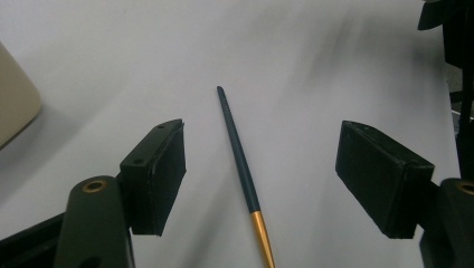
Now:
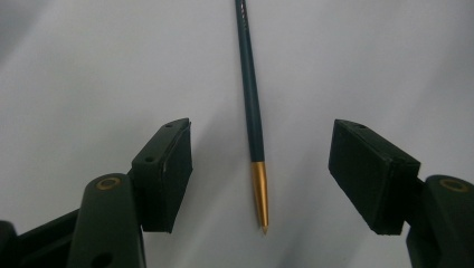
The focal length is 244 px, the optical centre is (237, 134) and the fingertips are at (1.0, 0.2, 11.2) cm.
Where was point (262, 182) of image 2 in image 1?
[261, 232]
